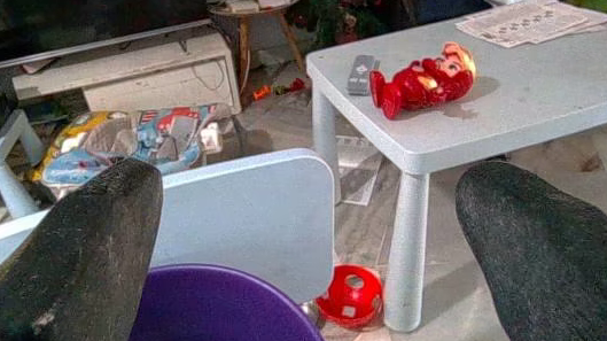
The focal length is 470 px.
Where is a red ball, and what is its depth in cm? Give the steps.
Location: (351, 294)
Edges: (338, 325), (367, 268)
Span in the image = √((367 - 338)² + (325 - 268)²) = 64 px
True span ≈ 14.3 cm
Distance from the camera = focal length · true span / span in the image = 470 · 14.3 / 64 = 105.0 cm
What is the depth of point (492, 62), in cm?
97.1
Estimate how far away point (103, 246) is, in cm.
6.9
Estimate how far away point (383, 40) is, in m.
1.141
